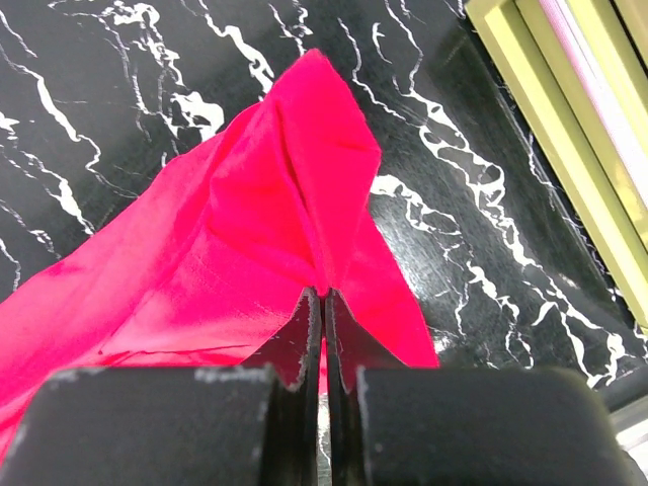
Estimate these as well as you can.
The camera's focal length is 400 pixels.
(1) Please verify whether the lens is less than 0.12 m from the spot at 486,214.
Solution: Nope.
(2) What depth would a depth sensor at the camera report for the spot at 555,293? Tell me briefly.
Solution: 0.300 m or so.
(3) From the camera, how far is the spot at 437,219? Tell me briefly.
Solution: Estimated at 0.293 m.
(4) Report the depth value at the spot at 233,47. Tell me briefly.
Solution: Depth: 0.277 m.
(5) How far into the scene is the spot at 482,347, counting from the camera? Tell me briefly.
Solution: Around 0.311 m.
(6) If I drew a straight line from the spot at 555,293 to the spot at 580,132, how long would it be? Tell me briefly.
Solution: Around 0.119 m.
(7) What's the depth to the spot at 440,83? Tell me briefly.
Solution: Looks like 0.275 m.
